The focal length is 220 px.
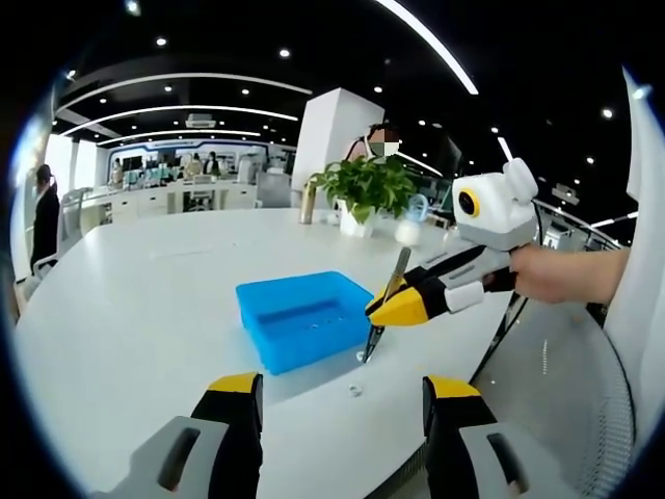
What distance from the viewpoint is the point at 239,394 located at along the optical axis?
7.6 centimetres

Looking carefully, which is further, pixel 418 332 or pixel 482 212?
pixel 418 332

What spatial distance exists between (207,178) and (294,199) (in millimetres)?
2306

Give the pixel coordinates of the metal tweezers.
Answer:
[396,273]

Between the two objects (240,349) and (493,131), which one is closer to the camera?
(240,349)

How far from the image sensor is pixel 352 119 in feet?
8.543

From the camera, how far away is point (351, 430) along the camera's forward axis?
16.3 centimetres

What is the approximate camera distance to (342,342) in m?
0.253

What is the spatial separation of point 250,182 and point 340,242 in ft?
9.167

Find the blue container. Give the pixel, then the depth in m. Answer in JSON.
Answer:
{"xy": [302, 317], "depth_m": 0.309}

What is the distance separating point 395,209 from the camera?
2.472 ft

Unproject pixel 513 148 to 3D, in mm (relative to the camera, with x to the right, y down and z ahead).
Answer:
(2734, -1995, 2367)

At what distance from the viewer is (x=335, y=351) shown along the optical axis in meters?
0.252

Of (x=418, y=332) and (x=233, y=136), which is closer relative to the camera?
(x=418, y=332)

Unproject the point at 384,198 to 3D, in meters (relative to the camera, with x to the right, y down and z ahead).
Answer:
(0.133, -0.248, 0.714)

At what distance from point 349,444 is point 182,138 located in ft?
20.024

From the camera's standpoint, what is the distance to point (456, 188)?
17.5 centimetres

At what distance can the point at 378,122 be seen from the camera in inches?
111.13

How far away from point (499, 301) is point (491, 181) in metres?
0.476

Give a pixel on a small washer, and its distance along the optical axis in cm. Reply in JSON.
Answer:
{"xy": [355, 391], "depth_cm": 20.8}
